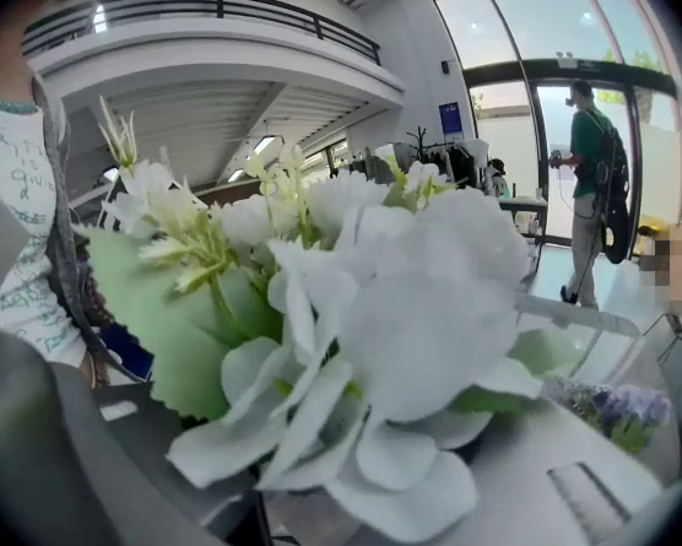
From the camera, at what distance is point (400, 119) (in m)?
2.50

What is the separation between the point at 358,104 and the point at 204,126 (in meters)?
2.68

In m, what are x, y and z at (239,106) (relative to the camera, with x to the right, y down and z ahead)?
(-1.387, -2.317, 1.817)

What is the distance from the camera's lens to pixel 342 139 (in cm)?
369.9

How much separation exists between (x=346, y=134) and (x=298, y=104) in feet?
4.44

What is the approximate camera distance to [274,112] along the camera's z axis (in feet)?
7.49

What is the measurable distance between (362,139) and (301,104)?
53.86 inches

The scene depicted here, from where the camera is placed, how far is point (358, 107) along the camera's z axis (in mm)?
2776

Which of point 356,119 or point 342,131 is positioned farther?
point 342,131

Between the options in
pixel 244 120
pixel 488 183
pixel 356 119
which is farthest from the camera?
pixel 356 119

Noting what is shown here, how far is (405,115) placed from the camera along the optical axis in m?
2.41

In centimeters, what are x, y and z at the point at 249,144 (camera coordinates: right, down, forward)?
(-179.6, -255.3, 297.6)

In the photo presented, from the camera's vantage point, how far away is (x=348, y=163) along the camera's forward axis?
10.349 ft

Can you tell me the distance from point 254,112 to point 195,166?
2.33 meters

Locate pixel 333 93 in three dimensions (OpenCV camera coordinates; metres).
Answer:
(-0.094, -2.744, 2.157)

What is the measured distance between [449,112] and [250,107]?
2.90 m

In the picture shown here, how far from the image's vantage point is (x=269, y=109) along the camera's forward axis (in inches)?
74.21

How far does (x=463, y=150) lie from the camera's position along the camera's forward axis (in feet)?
6.57

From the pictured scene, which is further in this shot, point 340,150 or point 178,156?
point 340,150

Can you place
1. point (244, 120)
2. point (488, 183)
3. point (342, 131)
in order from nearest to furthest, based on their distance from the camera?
point (488, 183) → point (244, 120) → point (342, 131)

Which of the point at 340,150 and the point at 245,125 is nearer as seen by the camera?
the point at 245,125

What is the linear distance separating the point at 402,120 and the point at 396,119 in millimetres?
122

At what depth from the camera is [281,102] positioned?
6.761 ft
